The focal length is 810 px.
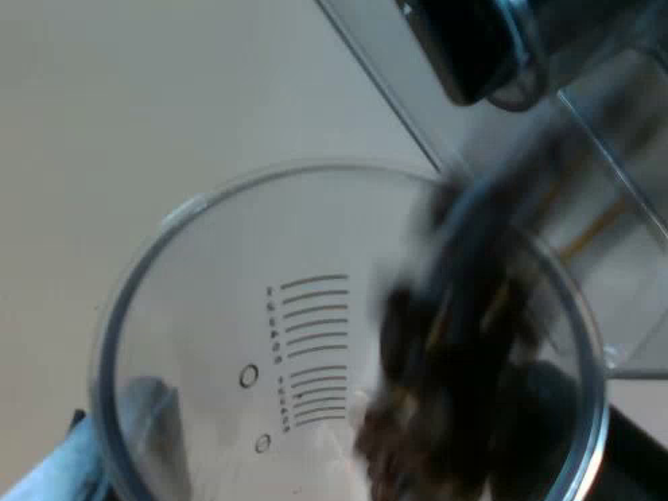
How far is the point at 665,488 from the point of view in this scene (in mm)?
84

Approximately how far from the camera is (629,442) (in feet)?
0.303

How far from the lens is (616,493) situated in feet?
0.272

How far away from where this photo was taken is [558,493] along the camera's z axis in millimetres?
92

